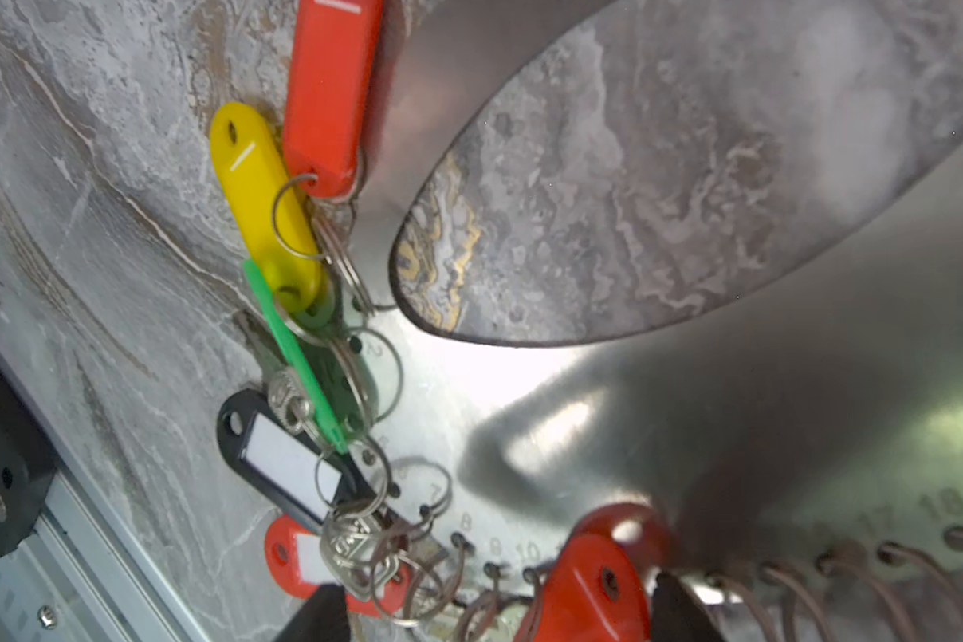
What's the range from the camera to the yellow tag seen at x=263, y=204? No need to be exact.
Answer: Relative to the camera, the yellow tag seen at x=263, y=204 sits at a depth of 12cm.
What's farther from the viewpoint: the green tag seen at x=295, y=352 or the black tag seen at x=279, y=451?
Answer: Of the green tag seen at x=295, y=352 and the black tag seen at x=279, y=451, the one farther from the camera is the black tag.
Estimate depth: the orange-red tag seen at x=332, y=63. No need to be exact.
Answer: The z-distance from the camera to the orange-red tag seen at x=332, y=63 is 11cm.
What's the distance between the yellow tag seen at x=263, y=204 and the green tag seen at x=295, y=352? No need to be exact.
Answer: In the real scene, the yellow tag seen at x=263, y=204 and the green tag seen at x=295, y=352 are separated by 3cm, point to point.
